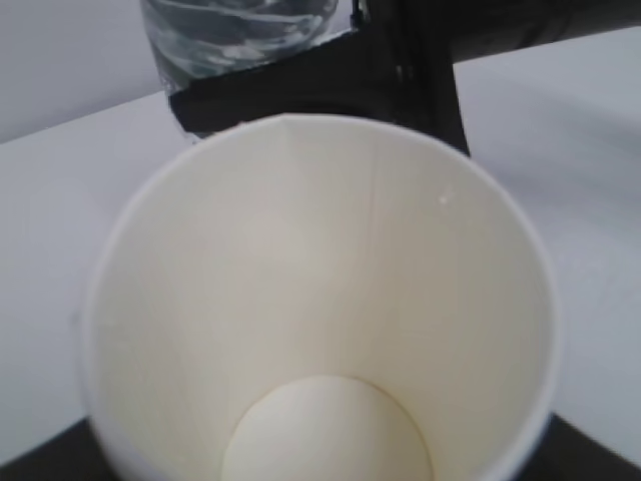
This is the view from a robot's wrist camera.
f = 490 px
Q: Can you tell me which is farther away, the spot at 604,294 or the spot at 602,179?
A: The spot at 602,179.
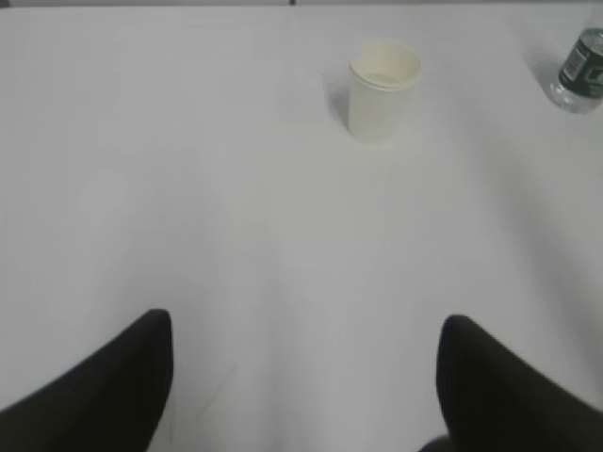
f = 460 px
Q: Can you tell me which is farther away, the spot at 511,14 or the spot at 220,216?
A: The spot at 511,14.
